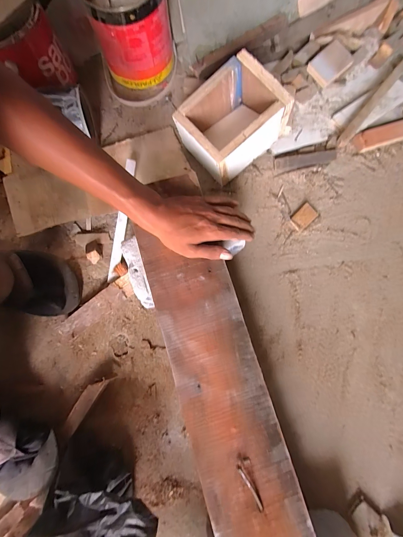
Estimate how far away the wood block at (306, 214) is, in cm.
49.8
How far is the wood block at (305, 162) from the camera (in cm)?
51.4
